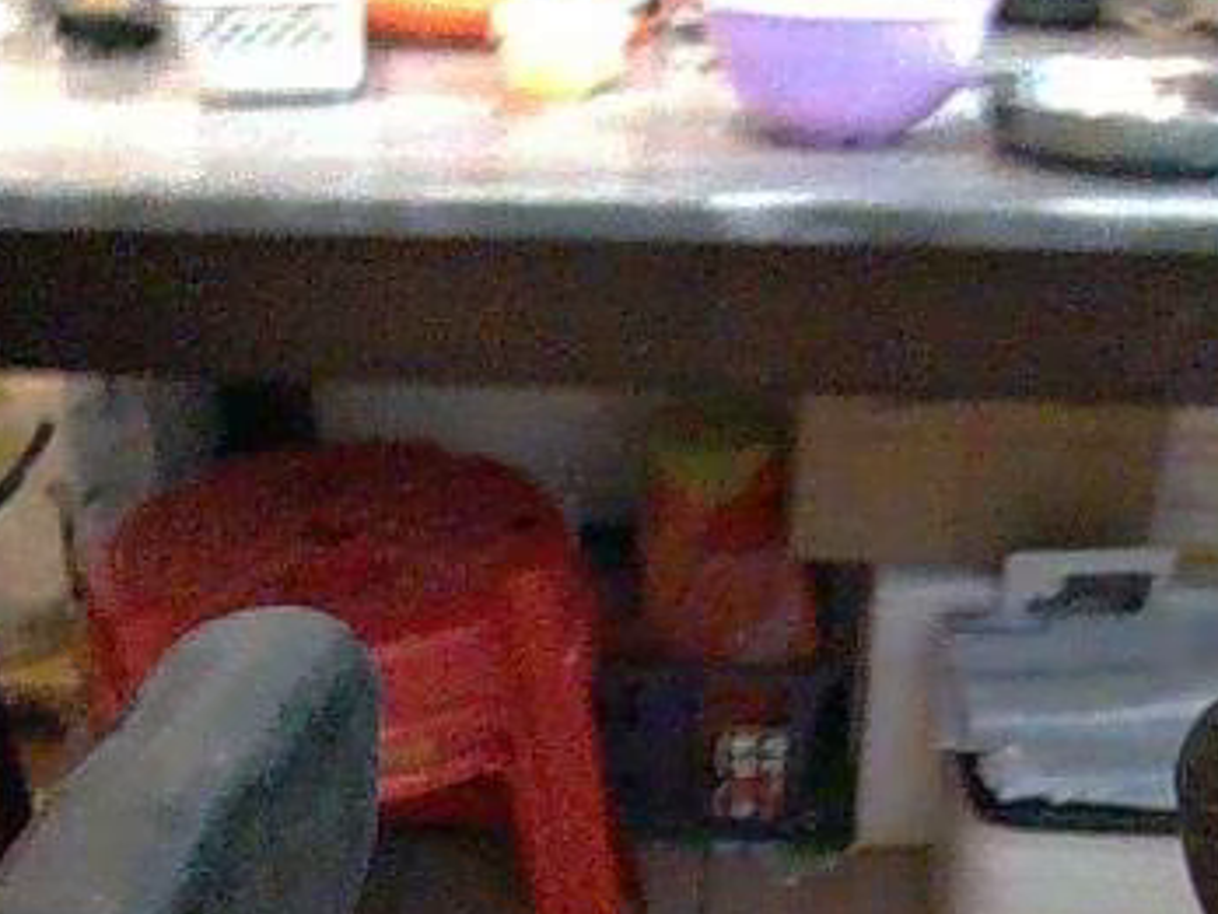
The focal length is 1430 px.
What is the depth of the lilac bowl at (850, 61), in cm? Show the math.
Real size ~ 11.6 cm
Opposite edges: (722, 61), (974, 61)
Apparent size = 974 - 722 = 252 px
Depth = focal length * real size / apparent size = 1430 * 11.6 / 252 = 65.8 cm
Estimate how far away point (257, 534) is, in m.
0.871
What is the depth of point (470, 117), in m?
0.740
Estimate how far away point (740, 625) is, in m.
1.231
